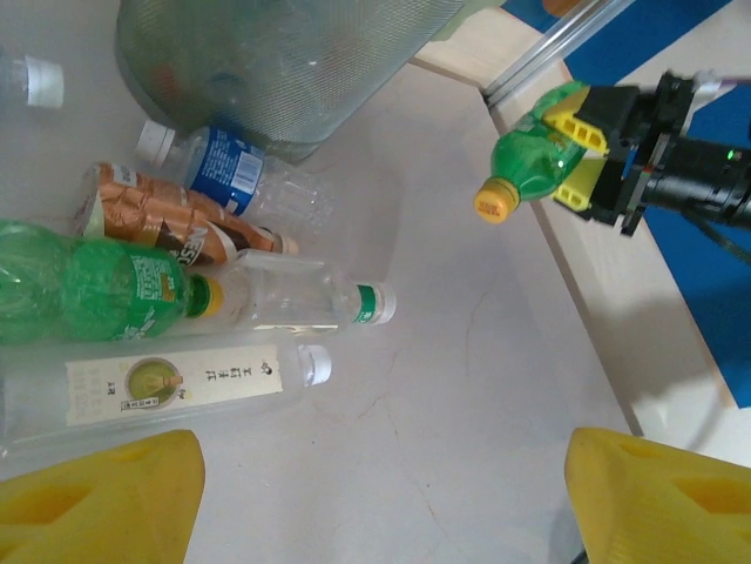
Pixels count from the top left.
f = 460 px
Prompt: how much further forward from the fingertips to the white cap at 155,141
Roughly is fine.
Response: 281 mm

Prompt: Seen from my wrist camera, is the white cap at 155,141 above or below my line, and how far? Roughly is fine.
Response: up: 18 mm

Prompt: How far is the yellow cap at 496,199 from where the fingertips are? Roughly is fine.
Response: 285 mm

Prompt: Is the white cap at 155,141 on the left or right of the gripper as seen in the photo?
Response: left

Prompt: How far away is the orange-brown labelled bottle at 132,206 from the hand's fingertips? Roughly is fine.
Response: 266 mm

